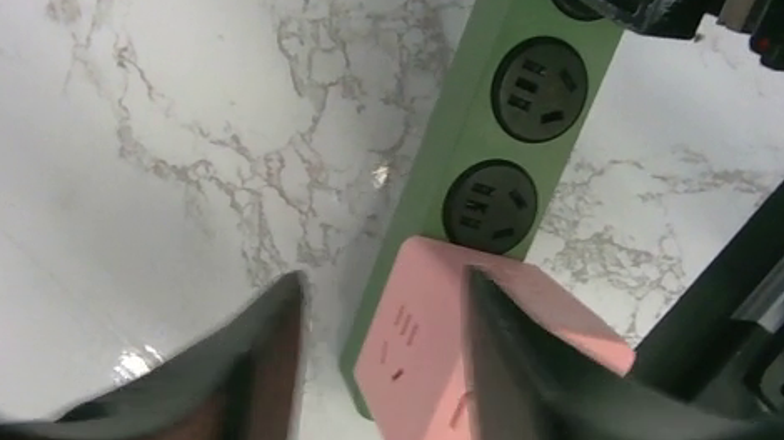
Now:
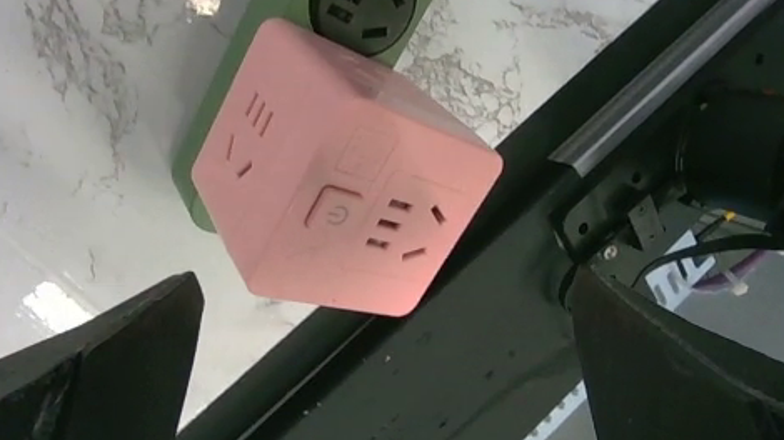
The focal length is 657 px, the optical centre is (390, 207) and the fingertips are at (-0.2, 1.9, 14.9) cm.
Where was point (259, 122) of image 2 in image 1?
[406, 332]
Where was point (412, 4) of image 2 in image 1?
[534, 204]
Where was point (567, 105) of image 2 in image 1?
[739, 262]
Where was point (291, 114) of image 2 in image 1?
[432, 326]
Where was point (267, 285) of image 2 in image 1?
out of view
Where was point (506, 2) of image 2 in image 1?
[647, 176]
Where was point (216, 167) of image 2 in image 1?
[373, 369]
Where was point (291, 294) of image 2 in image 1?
out of view
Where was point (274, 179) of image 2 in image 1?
[422, 384]
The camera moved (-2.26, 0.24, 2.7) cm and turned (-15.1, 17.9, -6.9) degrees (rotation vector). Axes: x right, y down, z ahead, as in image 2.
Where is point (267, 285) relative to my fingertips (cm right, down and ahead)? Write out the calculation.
In image 1: out of view, so can't triangulate
Depth by eye ≈ 16.8 cm
Right of the camera = (x - centre x) · depth / focal length = (267 - 390) · 16.8 / 657 = -3.1 cm
Down from the camera = (y - centre y) · depth / focal length = (285 - 207) · 16.8 / 657 = 2.0 cm
From the fingertips = (right, down, depth) - fingertips = (-3.1, 2.0, 16.8) - (-0.2, 1.9, 14.9) = (-2.9, 0.1, 1.9) cm
Between the fingers? maybe
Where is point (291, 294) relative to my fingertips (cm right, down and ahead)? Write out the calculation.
In image 1: out of view, so can't triangulate
Depth by eye ≈ 17.2 cm
Right of the camera = (x - centre x) · depth / focal length = (291 - 390) · 17.2 / 657 = -2.6 cm
Down from the camera = (y - centre y) · depth / focal length = (294 - 207) · 17.2 / 657 = 2.3 cm
From the fingertips = (right, down, depth) - fingertips = (-2.6, 2.3, 17.2) - (-0.2, 1.9, 14.9) = (-2.4, 0.4, 2.3) cm
Between the fingers? no
